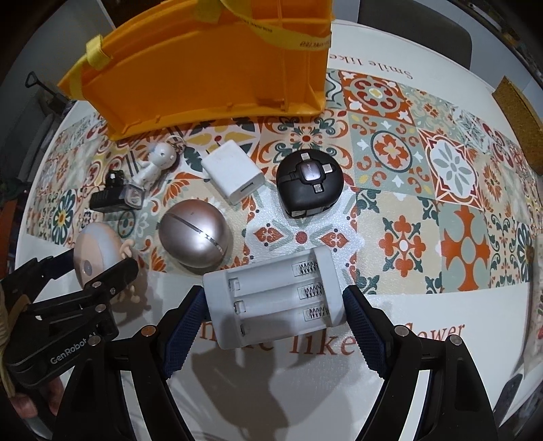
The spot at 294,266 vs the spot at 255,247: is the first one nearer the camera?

yep

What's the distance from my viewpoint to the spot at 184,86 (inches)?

Close to 6.2in.

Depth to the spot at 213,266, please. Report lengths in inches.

6.6in from the camera.

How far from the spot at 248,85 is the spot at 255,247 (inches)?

It's about 6.1in.

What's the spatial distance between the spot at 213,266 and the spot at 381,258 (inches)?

It's about 5.5in.

